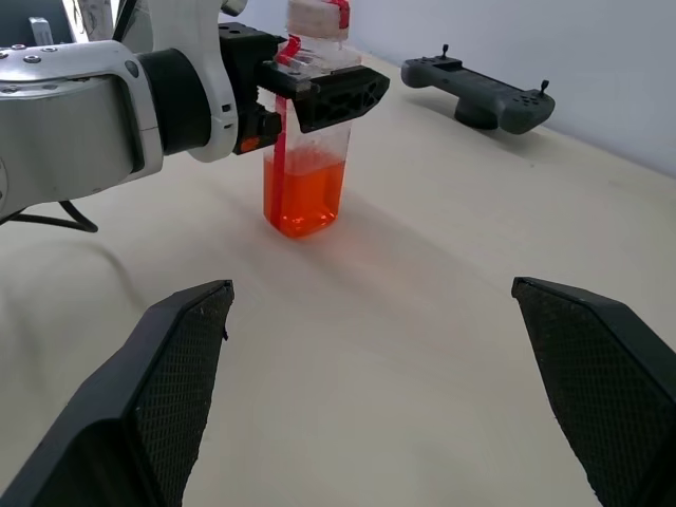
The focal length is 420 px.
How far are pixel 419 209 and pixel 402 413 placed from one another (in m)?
0.210

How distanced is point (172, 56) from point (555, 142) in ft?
1.724

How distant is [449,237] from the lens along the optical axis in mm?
347

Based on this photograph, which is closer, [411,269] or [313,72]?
[313,72]

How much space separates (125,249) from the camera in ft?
0.922

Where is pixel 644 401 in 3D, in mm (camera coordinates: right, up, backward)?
(46, -22, -61)

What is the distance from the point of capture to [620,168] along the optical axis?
0.524 meters

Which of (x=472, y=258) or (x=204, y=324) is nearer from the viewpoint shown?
(x=204, y=324)

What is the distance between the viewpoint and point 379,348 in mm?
244

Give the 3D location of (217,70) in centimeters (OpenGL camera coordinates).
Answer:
(-6.0, 9.3, -20.9)

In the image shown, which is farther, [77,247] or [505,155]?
[505,155]

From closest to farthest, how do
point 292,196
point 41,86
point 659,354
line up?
point 659,354 → point 41,86 → point 292,196

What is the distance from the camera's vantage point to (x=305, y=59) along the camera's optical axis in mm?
246

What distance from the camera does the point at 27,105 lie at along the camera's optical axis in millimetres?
159

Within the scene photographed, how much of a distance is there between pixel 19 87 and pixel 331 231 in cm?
21.5

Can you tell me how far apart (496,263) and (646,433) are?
279 millimetres

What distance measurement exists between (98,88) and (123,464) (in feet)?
0.557

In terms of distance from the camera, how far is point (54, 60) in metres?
0.173

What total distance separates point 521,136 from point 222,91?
18.58 inches

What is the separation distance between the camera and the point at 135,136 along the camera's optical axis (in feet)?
0.647

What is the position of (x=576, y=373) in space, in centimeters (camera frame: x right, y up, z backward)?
(4.5, -2.3, -7.7)

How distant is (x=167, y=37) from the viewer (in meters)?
0.210

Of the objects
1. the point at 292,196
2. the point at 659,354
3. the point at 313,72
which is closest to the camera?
the point at 659,354
